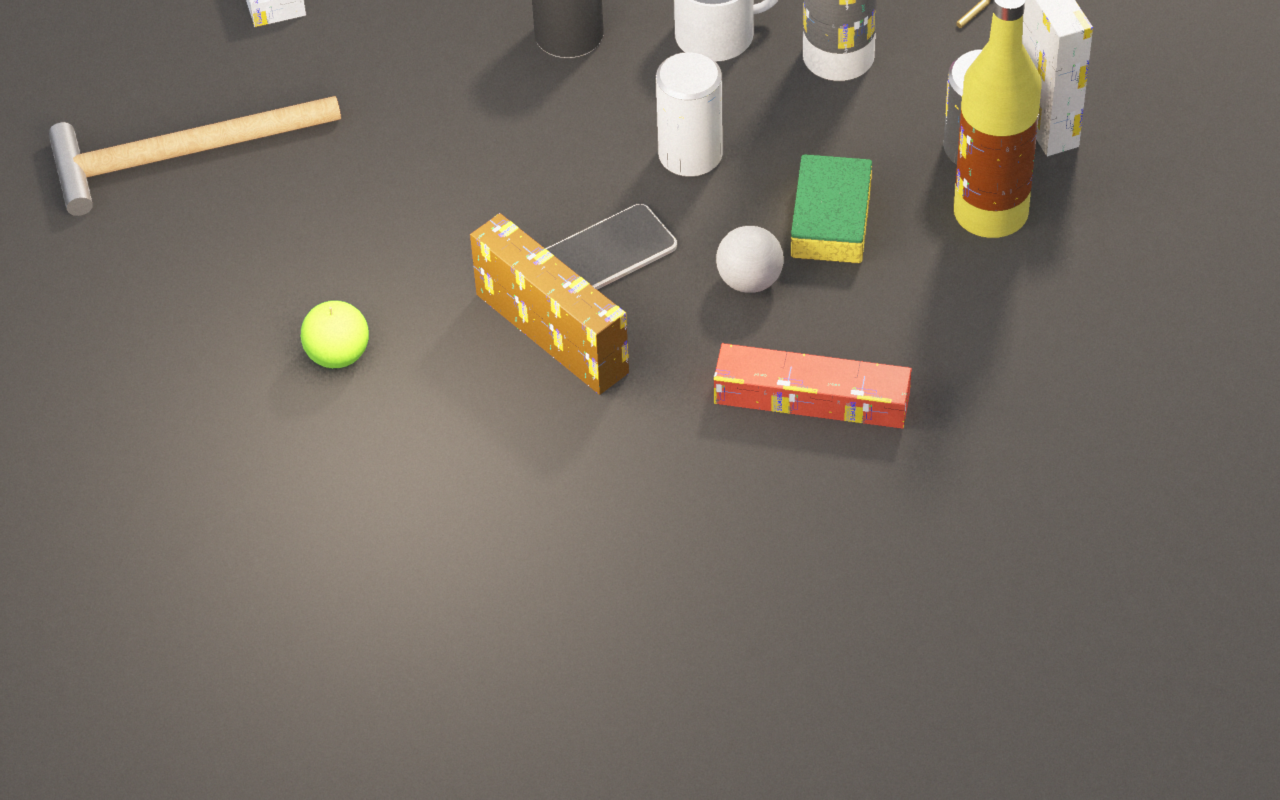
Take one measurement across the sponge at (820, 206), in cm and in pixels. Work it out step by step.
Real size ≈ 7.2 cm
Opposite edges: (795, 204), (867, 212)
Apparent size = sqrt((867 - 795)^2 + (212 - 204)^2) = 72 px
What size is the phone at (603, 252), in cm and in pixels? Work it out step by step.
Real size ≈ 10.6 cm
Opposite edges: (571, 268), (662, 224)
Apparent size = sqrt((662 - 571)^2 + (268 - 224)^2) = 101 px
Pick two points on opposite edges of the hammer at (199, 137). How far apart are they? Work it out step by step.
Real size ≈ 29.6 cm
Opposite edges: (58, 171), (337, 104)
Apparent size = sqrt((337 - 58)^2 + (171 - 104)^2) = 287 px
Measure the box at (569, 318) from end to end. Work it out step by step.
Real size ≈ 20.1 cm
Opposite edges: (470, 237), (628, 366)
Apparent size = sqrt((628 - 470)^2 + (366 - 237)^2) = 204 px
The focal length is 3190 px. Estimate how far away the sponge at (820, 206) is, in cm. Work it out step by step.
Distance = focal length * real size / apparent size = 3190 * 7.2 / 72 = 319.0 cm
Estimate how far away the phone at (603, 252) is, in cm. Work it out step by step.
Distance = focal length * real size / apparent size = 3190 * 10.6 / 101 = 334.8 cm
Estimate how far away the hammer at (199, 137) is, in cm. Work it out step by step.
Distance = focal length * real size / apparent size = 3190 * 29.6 / 287 = 329.0 cm
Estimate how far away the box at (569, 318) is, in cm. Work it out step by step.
Distance = focal length * real size / apparent size = 3190 * 20.1 / 204 = 314.3 cm
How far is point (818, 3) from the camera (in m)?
3.289
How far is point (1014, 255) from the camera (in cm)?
320.8
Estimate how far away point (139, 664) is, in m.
2.931
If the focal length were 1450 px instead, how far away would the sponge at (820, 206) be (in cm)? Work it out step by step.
Distance = focal length * real size / apparent size = 1450 * 7.2 / 72 = 145.0 cm
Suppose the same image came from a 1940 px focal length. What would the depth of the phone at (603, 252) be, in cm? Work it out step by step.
Distance = focal length * real size / apparent size = 1940 * 10.6 / 101 = 203.6 cm
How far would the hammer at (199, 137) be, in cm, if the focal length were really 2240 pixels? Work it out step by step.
Distance = focal length * real size / apparent size = 2240 * 29.6 / 287 = 231.0 cm
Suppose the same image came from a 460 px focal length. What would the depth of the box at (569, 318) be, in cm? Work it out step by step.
Distance = focal length * real size / apparent size = 460 * 20.1 / 204 = 45.3 cm
